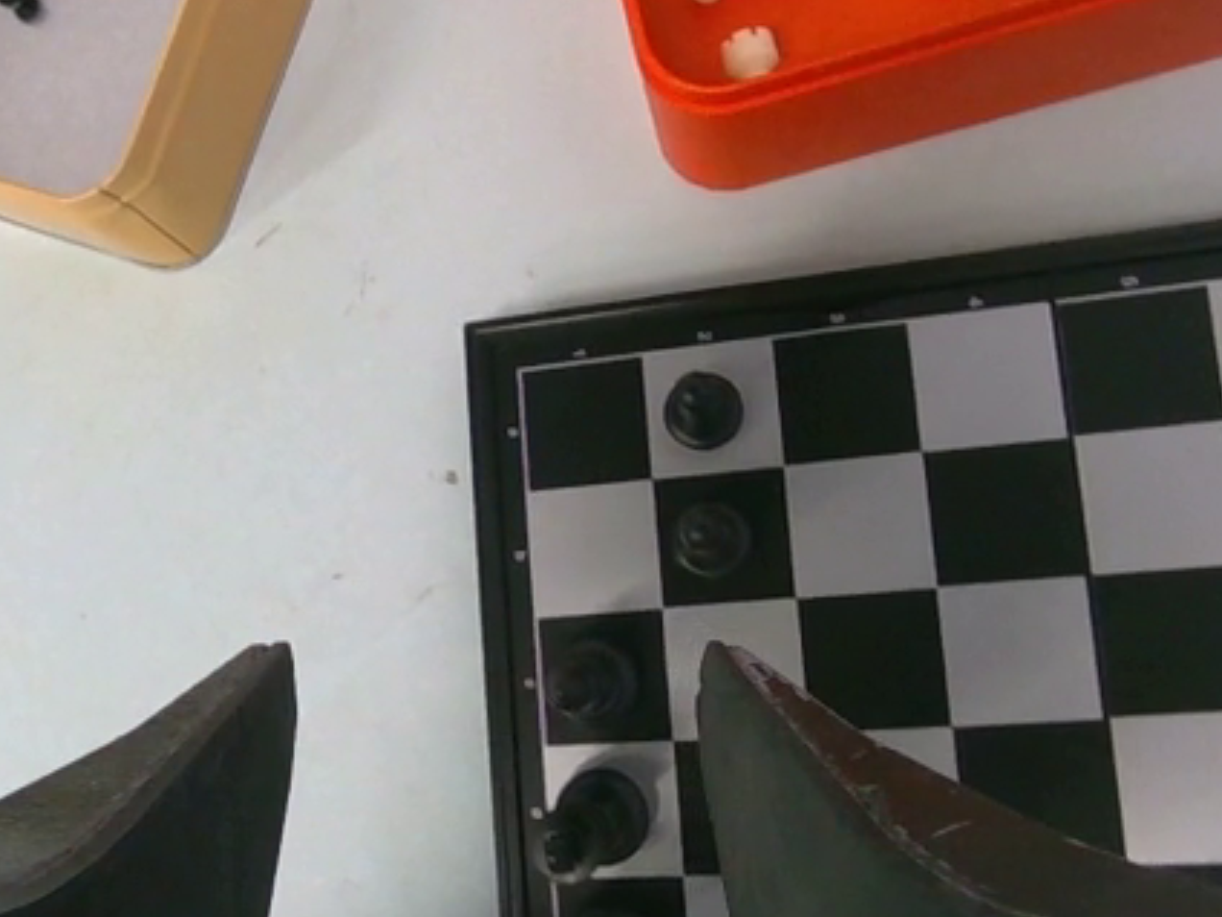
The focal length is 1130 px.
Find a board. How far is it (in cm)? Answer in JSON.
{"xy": [1070, 497], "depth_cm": 28.2}
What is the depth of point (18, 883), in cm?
7.3
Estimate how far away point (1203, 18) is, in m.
0.278
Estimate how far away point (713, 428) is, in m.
0.300
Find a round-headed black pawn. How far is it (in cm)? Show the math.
Pixel: (704, 410)
Endpoints: (664, 410), (742, 410)
Apparent span = 742 - 664 = 78 px
Real span: about 2.1 cm
Depth = focal length * real span / apparent span = 1130 * 2.1 / 78 = 30.4 cm
